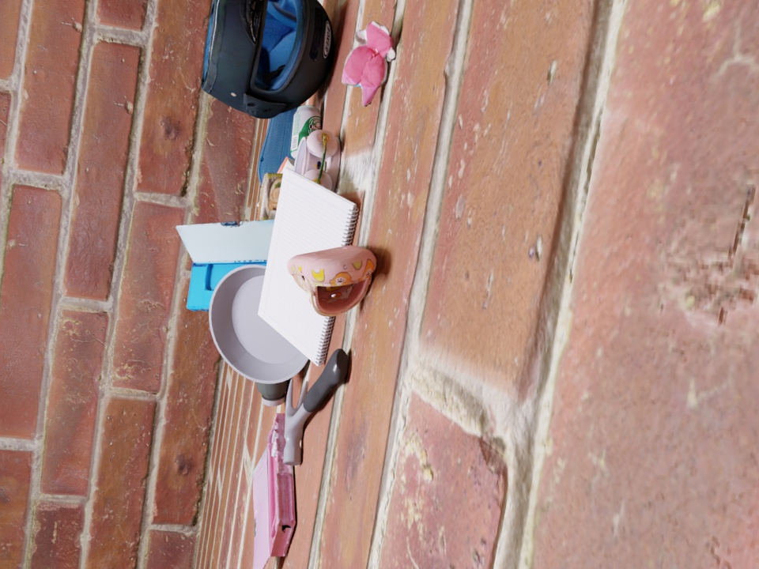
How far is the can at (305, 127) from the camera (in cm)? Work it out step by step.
Opposite edges: (300, 106), (292, 163)
Real span ≈ 10.9 cm
Apparent span = √((300 − 292)² + (163 − 106)²) = 58 px
Focal length ≈ 730 px
Distance = focal length × real span ÷ apparent span = 730 × 10.9 ÷ 58 = 137.2 cm
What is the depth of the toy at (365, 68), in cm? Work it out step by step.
Opposite edges: (392, 38), (362, 104)
Real span ≈ 9.2 cm
Apparent span = √((392 − 362)² + (104 − 38)²) = 72 px
Distance = focal length × real span ÷ apparent span = 730 × 9.2 ÷ 72 = 93.3 cm
